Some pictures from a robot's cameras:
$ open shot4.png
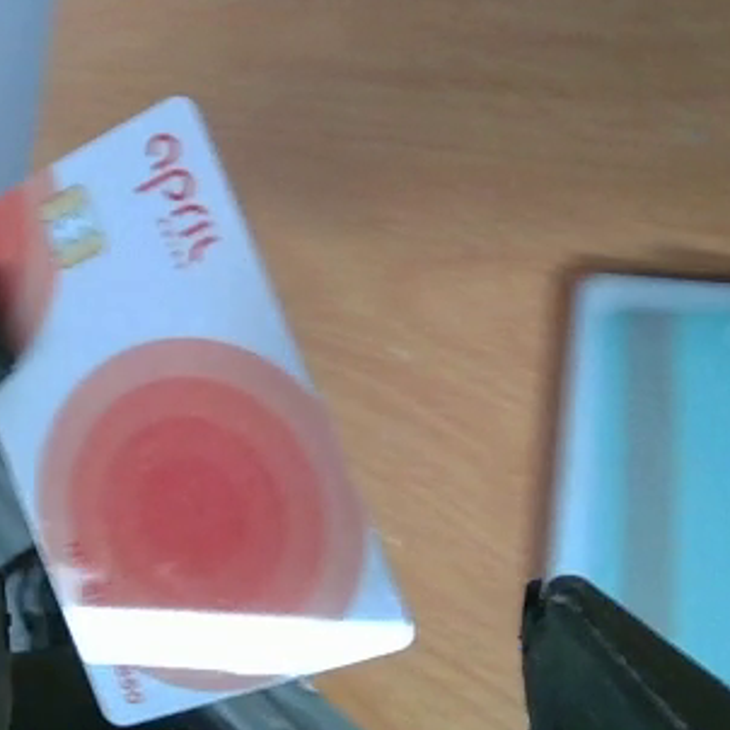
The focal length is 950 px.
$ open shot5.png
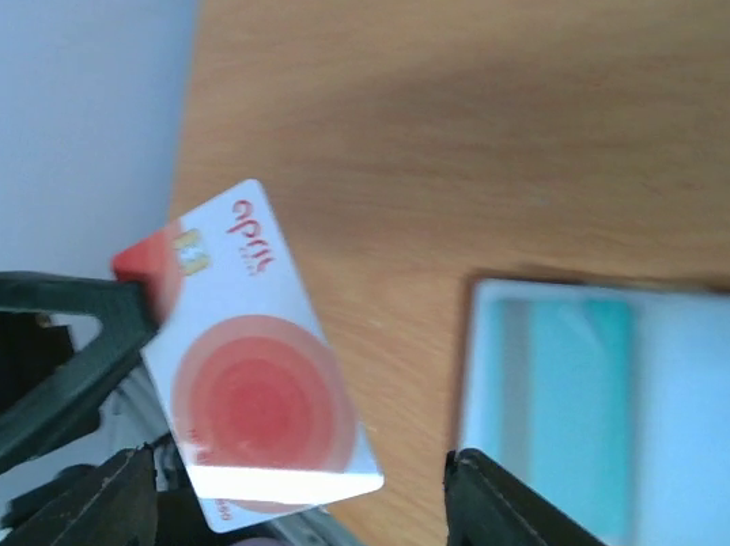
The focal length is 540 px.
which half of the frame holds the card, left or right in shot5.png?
left
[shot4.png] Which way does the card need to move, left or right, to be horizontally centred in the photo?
right
